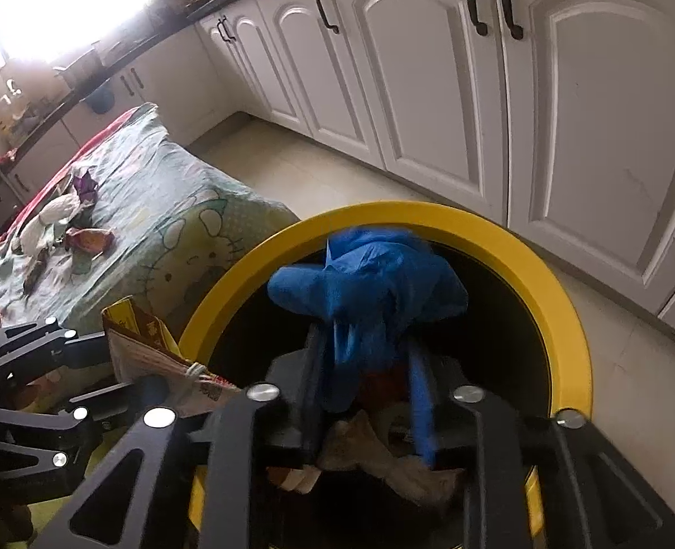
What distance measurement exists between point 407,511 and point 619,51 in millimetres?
571

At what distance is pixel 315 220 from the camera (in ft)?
0.893

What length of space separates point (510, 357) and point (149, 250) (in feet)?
0.941

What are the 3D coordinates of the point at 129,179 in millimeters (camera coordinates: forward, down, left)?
(367, -113, 269)

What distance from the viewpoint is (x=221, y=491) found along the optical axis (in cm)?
5.2

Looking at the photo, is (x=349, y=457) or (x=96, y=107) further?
(x=96, y=107)

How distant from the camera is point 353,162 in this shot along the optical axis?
1.187 meters

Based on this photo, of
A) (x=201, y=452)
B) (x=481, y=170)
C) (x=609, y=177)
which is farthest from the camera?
(x=481, y=170)

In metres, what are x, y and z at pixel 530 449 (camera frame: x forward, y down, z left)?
(0.063, 0.042, -0.043)

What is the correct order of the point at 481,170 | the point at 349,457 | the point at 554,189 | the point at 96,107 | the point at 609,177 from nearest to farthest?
the point at 349,457
the point at 609,177
the point at 554,189
the point at 481,170
the point at 96,107

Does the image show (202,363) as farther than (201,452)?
Yes

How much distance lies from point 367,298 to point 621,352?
687 millimetres

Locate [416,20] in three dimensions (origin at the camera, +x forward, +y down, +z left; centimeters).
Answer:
(46.4, -43.9, -13.0)

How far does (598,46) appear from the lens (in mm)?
256

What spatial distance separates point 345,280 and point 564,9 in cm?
45.0

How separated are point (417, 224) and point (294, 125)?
1175mm

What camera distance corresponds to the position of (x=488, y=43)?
395mm

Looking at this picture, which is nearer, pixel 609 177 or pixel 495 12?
pixel 495 12

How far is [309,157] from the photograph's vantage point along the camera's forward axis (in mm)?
1315

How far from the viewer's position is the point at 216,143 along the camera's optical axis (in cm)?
172.3

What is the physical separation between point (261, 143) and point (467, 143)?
1.176m

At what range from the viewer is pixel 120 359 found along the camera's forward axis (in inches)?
5.57

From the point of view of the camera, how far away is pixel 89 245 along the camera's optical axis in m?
0.287
